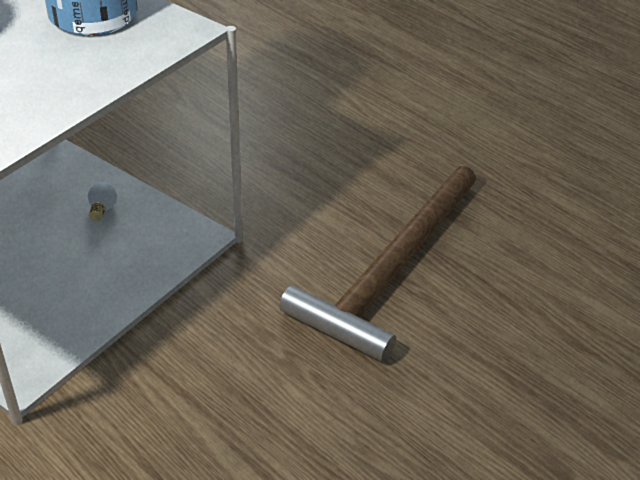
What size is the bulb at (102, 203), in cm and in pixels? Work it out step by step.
Actual size: about 3.6 cm
Opposite edges: (102, 182), (102, 216)
Size in pixels = 216 - 182 = 34 px
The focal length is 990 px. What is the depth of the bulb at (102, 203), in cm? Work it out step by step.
Distance from the camera = focal length * actual size / size in pixels = 990 * 3.6 / 34 = 104.8 cm
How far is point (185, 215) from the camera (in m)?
1.019
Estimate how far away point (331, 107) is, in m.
1.178
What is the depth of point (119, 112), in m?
1.160
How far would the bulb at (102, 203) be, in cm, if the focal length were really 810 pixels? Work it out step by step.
Distance from the camera = focal length * actual size / size in pixels = 810 * 3.6 / 34 = 85.8 cm
